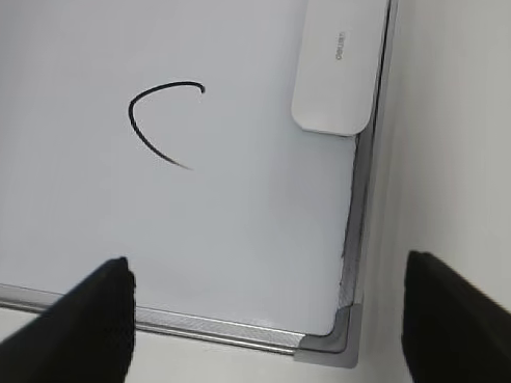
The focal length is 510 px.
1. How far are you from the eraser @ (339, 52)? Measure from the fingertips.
0.342 metres.
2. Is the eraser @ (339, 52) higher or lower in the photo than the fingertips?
Higher.
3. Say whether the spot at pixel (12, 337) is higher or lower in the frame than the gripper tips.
Lower.
